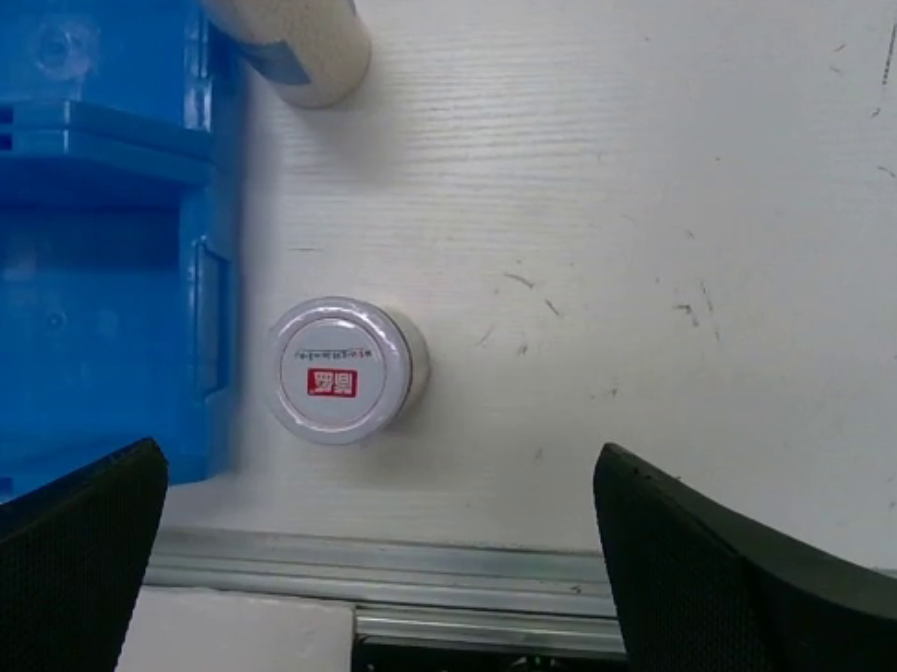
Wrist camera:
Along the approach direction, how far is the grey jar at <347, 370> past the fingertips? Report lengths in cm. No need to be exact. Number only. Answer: 10
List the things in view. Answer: Blue plastic storage, two pale containers, white tabletop, metal edging, dark gripper fingers
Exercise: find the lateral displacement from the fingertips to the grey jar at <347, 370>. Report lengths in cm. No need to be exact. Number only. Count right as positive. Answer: -2
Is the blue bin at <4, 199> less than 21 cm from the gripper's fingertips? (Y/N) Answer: N
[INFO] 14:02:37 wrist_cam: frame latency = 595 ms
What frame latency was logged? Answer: 595 ms
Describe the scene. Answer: A white, scuffed tabletop is seen from above, with blue plastic storage on the left and a round container with a red-marked lid beside it. Another pale container with a blue label is partly visible at the top. Two dark gripper fingers reach in from the lower corners, and a metal edge runs along the bottom.
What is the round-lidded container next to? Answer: It is next to the blue plastic storage on the white tabletop.
